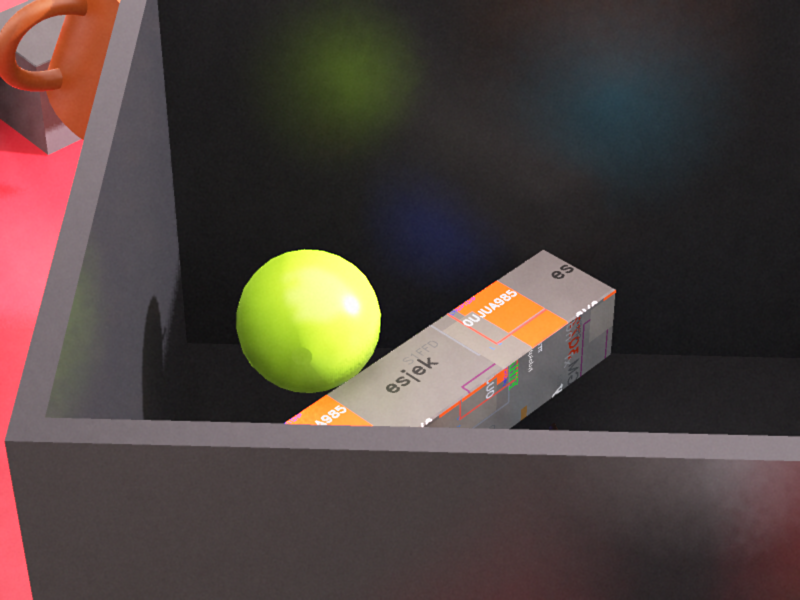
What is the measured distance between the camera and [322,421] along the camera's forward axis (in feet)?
2.605

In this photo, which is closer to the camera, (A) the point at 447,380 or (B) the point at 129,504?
(B) the point at 129,504

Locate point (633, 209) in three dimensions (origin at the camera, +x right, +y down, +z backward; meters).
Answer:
(0.110, -0.043, -0.889)

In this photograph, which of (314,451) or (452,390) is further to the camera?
(452,390)

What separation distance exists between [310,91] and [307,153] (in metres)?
0.035

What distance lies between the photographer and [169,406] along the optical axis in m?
0.892

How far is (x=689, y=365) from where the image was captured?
942mm

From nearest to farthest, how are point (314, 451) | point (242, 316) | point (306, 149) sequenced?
point (314, 451), point (242, 316), point (306, 149)

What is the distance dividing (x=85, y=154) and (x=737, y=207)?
0.330 m

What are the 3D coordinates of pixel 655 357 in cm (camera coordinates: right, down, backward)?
(12.8, 2.9, -94.7)

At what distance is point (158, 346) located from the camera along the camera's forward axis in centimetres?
85.0

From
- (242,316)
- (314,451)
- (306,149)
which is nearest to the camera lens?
(314,451)

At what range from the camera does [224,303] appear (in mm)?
934

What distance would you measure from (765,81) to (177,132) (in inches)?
10.54

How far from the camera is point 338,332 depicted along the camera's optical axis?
0.793 m

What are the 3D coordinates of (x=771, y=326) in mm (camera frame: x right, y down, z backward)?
(184, 13, -934)

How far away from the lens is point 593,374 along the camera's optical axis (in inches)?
36.87

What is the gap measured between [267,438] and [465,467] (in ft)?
0.207

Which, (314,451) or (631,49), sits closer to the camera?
(314,451)

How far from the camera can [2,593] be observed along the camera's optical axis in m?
0.829

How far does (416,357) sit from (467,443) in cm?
23.5

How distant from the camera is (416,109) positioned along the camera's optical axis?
2.805ft

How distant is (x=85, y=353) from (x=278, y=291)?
141 mm
